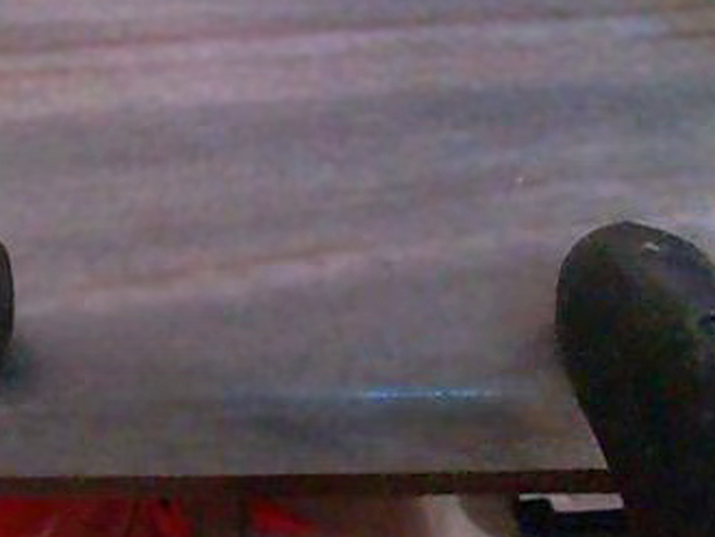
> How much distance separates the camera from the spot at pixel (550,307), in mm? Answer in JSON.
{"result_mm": 115}
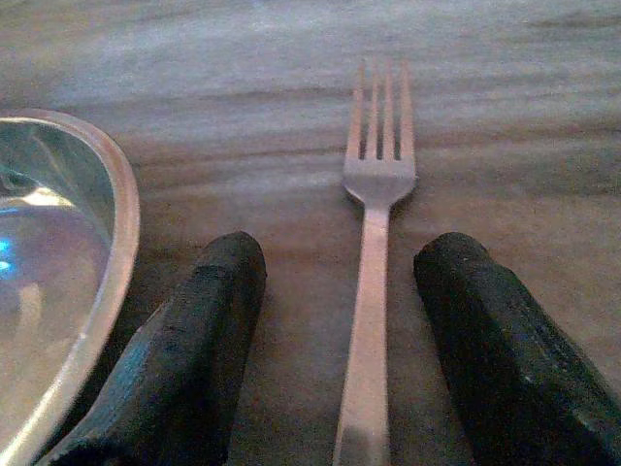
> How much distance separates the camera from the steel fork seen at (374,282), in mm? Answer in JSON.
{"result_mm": 95}
